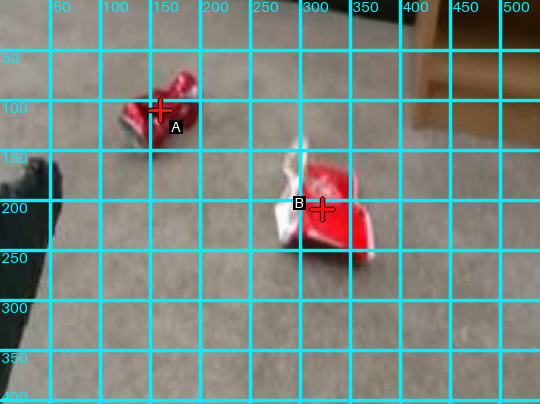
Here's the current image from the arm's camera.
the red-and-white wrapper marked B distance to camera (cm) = 69.6
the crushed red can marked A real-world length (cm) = 11.6
